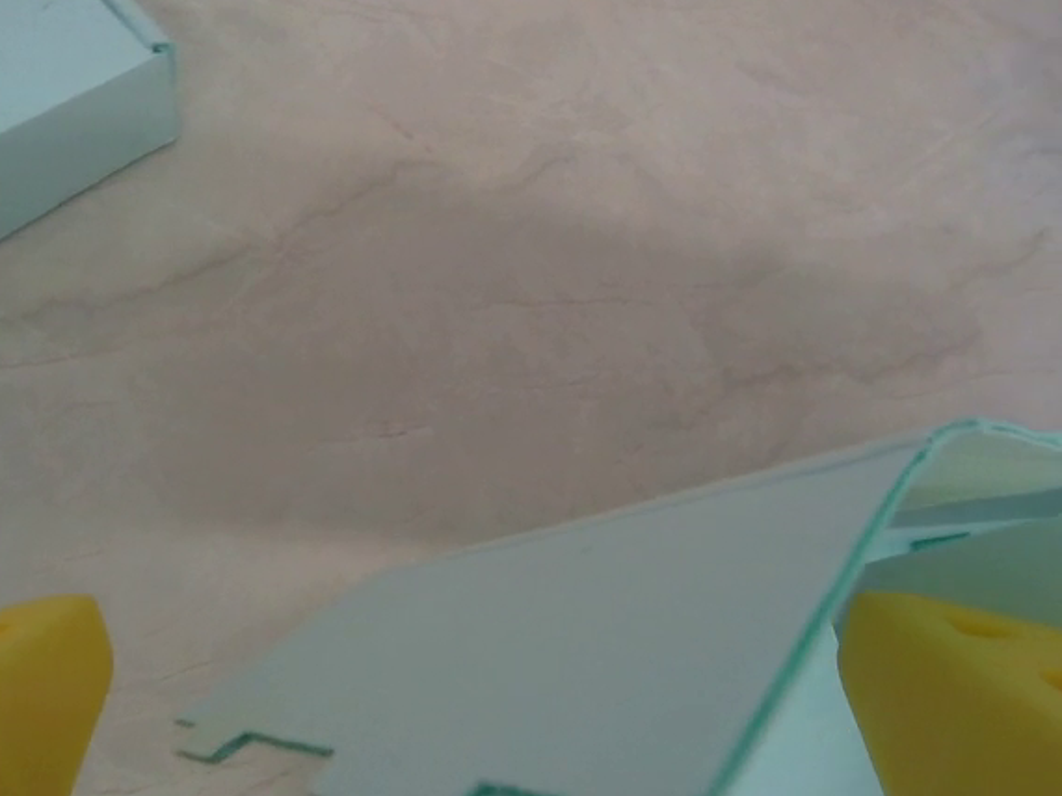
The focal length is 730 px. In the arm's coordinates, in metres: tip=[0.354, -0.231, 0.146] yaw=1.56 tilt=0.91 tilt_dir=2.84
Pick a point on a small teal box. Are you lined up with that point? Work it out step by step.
Small teal box: pixel (28, 80)
Spot straight below the gripper: (311, 653)
Error right in the picture ~ -0.091 m
Error up in the picture ~ 0.137 m
Picture right, in the arm's axes = (cos(yaw), sin(yaw)) = (cos(1.56), sin(1.56)) = (0.011, 1.000)
Picture up, in the arm's axes = (-sin(yaw), cos(yaw)) = (-1.000, 0.011)
Move = error right * picture right + error up * picture up = -0.091 * (0.011, 1.000) + 0.137 * (-1.000, 0.011) = (-0.138, -0.089) m
Target = tip + move = (0.354, -0.231) + (-0.138, -0.089) = (0.216, -0.320) m
Distance to move = sqrt((-0.138)**2 + (-0.089)**2) = 0.164 m
Lined up (within 0.02 m)? 0.164 >= 0.02, so no
